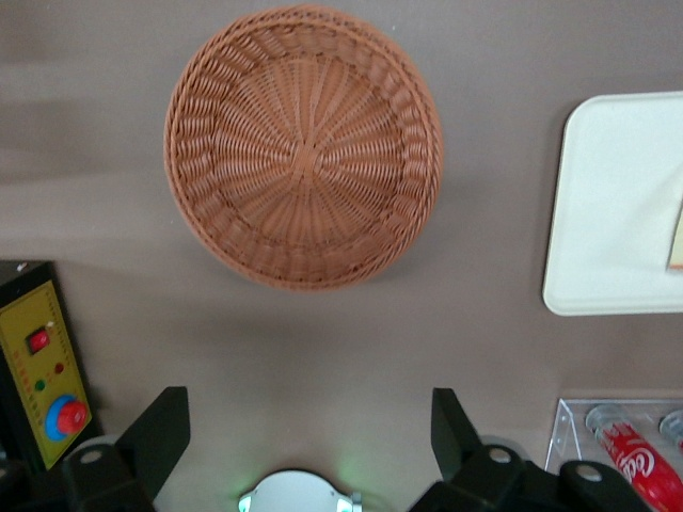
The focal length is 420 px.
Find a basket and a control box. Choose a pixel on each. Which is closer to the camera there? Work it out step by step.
Basket: pixel (303, 148), depth ≈ 47.2 cm
Control box: pixel (43, 362), depth ≈ 52.2 cm
Compare the depths: 47.2 < 52.2
Answer: basket
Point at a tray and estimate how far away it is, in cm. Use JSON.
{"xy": [615, 204], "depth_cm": 49.0}
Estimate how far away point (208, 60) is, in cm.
40.4
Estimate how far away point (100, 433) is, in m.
0.648
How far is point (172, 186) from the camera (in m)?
0.449
